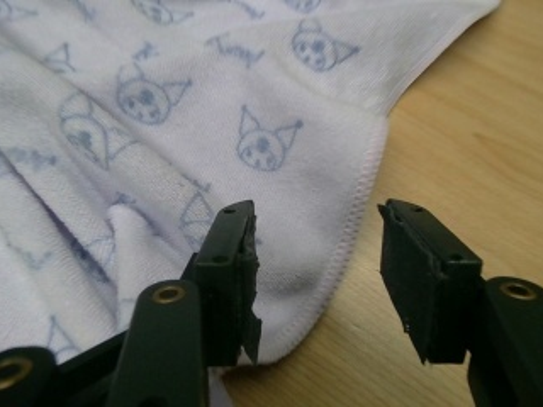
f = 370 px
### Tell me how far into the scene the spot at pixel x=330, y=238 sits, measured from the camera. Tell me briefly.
Measured from the camera, the spot at pixel x=330, y=238 is 14.5cm away.

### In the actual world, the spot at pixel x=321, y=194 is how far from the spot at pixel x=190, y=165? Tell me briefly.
Going straight from the spot at pixel x=321, y=194 to the spot at pixel x=190, y=165 covers 5.7cm.

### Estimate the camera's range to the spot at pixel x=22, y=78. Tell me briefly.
The depth of the spot at pixel x=22, y=78 is 16.5cm.

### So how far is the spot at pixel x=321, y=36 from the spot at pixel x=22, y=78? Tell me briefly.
The spot at pixel x=321, y=36 and the spot at pixel x=22, y=78 sit about 13.8cm from each other.

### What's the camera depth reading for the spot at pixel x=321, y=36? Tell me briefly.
From the lens, the spot at pixel x=321, y=36 is about 18.1cm away.

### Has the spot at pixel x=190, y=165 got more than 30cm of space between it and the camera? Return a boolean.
false

